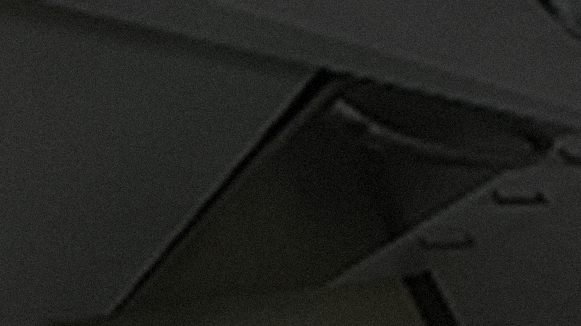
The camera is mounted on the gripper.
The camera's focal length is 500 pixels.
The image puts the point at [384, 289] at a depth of 67.2 in.
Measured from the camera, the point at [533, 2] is 46.1 in away.
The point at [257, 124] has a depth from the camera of 24.2 in.
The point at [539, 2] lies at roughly 47.1 in from the camera.
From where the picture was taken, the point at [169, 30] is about 17.8 in away.
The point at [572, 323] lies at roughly 53.9 in from the camera.
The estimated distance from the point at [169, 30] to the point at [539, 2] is 40.4 in.
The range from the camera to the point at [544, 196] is 52.5 in.
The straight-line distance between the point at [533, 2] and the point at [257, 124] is 33.6 in.
